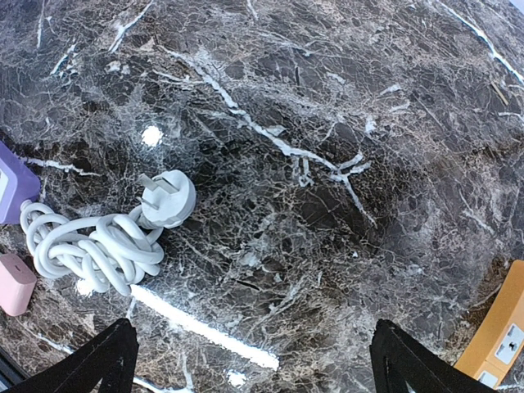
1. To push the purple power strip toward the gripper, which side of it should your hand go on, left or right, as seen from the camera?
Left
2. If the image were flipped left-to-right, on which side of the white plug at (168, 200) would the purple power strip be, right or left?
Right
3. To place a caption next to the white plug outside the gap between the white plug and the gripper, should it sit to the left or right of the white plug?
Left
